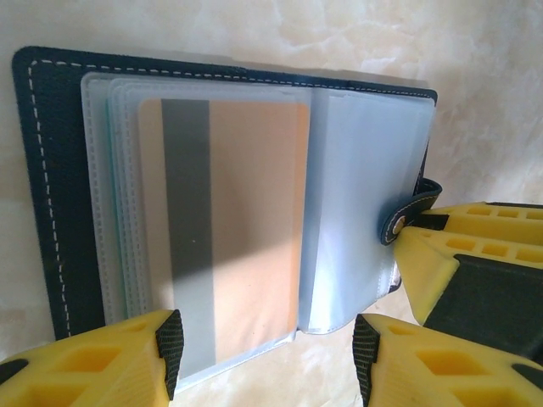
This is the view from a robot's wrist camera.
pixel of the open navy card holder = (x=51, y=170)
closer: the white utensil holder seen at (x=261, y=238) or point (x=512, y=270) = white utensil holder not visible
